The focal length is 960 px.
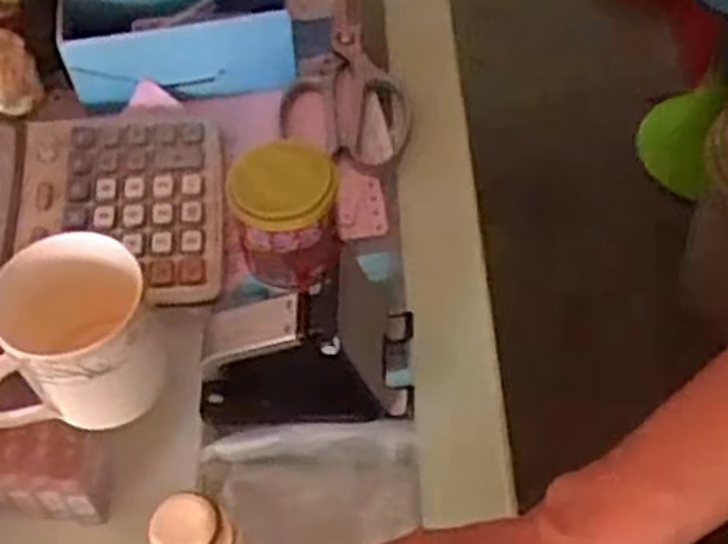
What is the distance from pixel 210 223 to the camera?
609 millimetres

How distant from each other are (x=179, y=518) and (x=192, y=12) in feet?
1.186

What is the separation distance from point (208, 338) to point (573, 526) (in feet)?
0.768

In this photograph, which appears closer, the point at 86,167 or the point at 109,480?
the point at 86,167

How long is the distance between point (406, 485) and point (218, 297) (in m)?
0.221

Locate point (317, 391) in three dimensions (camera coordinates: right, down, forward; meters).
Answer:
(-0.026, 0.067, 0.532)

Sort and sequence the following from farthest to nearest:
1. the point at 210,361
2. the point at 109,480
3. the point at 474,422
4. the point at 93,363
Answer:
the point at 109,480
the point at 474,422
the point at 210,361
the point at 93,363

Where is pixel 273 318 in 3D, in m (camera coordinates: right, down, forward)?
(-0.050, 0.026, 0.523)

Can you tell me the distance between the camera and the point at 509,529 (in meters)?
0.446

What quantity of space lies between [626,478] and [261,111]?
378mm

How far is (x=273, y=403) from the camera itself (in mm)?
538

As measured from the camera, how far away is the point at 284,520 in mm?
707

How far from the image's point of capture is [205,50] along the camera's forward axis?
0.646 meters

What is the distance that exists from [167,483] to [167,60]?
322mm

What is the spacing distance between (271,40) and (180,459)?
1.062 feet

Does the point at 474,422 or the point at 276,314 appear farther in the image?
the point at 474,422

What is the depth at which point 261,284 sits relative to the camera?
0.574m

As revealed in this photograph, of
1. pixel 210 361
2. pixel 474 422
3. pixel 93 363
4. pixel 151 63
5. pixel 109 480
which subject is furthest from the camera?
pixel 109 480

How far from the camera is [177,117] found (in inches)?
25.88

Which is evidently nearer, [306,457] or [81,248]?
[81,248]

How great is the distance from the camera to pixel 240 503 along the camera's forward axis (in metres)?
0.715

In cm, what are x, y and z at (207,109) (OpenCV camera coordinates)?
(-11.0, -11.4, 67.1)

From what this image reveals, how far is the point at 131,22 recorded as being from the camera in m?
0.666
